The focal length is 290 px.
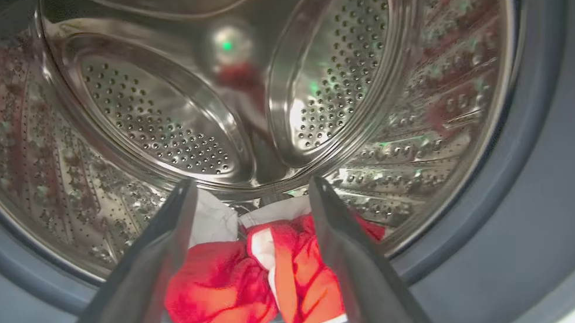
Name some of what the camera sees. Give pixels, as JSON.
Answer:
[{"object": "steel drum", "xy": [159, 111]}, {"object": "clothes", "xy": [229, 287]}, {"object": "grey rubber ring", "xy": [552, 169]}]

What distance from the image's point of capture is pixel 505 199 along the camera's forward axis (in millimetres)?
139

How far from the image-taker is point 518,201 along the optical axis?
13.3cm

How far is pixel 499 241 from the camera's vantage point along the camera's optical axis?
14.0 centimetres

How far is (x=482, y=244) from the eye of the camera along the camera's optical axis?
148 mm

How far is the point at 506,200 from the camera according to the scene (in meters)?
0.138

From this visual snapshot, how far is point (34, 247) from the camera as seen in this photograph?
0.184m

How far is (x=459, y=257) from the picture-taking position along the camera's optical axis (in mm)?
159

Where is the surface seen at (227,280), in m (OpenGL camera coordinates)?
(-0.044, -0.088, -0.205)

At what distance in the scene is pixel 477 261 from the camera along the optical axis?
149 millimetres

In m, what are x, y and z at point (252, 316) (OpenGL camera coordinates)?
(-0.024, -0.107, -0.194)
